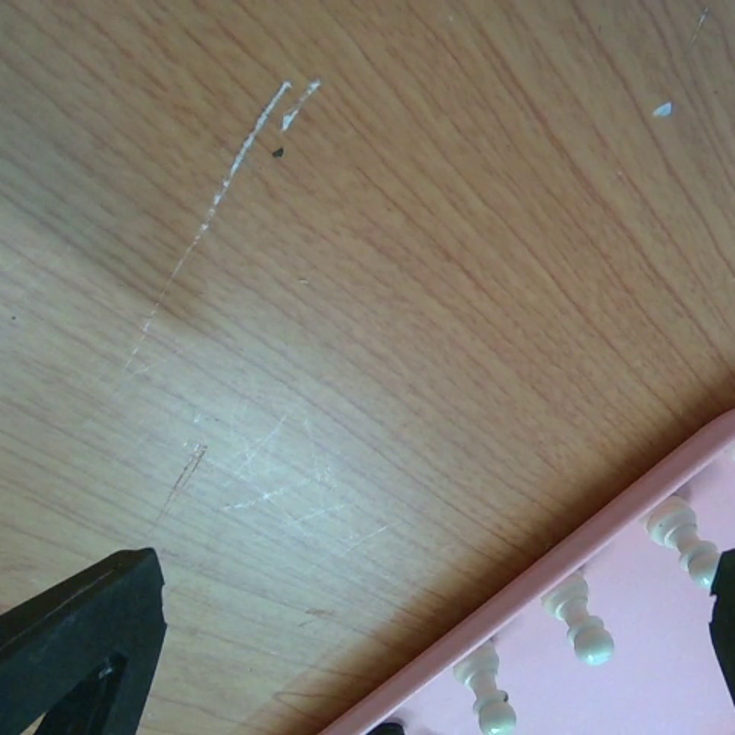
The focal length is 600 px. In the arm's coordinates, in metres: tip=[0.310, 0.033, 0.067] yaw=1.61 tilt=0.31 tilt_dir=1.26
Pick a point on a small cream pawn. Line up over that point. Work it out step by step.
Small cream pawn: pixel (567, 601)
Spot straight below the gripper: (371, 402)
Gap right in the picture ≈ 0.053 m
Gap up in the picture ≈ -0.073 m
Picture right, in the arm's axes = (cos(yaw), sin(yaw)) = (cos(1.61), sin(1.61)) = (-0.039, 0.999)
Picture up, in the arm's axes = (-sin(yaw), cos(yaw)) = (-0.999, -0.039)
Move = gap right * picture right + gap up * picture up = 0.053 * (-0.039, 0.999) + (-0.073) * (-0.999, -0.039) = (0.071, 0.056) m
Goal = tip + move = (0.310, 0.033) + (0.071, 0.056) = (0.381, 0.089) m
Distance to move = sqrt(0.071^2 + 0.056^2) = 0.090 m
Lined up to begin with (within 0.02 m)? 0.090 >= 0.02, so no
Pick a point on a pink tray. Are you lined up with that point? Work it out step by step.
Pink tray: pixel (662, 685)
Spot straight below the gripper: (371, 402)
Gap right in the picture ≈ 0.115 m
Gap up in the picture ≈ -0.163 m
Picture right, in the arm's axes = (cos(yaw), sin(yaw)) = (cos(1.61), sin(1.61)) = (-0.039, 0.999)
Picture up, in the arm's axes = (-sin(yaw), cos(yaw)) = (-0.999, -0.039)
Move = gap right * picture right + gap up * picture up = 0.115 * (-0.039, 0.999) + (-0.163) * (-0.999, -0.039) = (0.158, 0.121) m
Goal = tip + move = (0.310, 0.033) + (0.158, 0.121) = (0.468, 0.154) m
Distance to move = sqrt(0.158^2 + 0.121^2) = 0.199 m
Lined up (within 0.02 m)? 0.199 >= 0.02, so no
